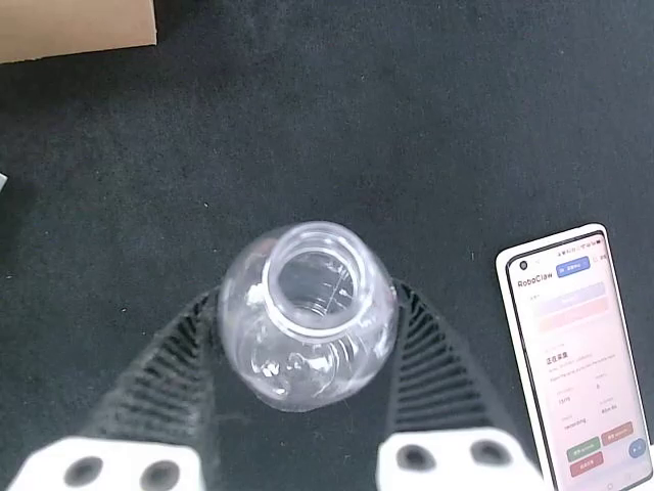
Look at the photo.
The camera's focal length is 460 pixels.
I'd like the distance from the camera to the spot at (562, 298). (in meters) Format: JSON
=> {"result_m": 0.265}
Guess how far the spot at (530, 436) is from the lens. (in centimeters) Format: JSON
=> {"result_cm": 25.8}
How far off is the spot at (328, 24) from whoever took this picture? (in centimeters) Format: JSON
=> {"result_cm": 23.9}
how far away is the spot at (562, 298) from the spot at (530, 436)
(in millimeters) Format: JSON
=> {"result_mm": 79}
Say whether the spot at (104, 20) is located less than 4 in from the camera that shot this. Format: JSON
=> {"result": false}
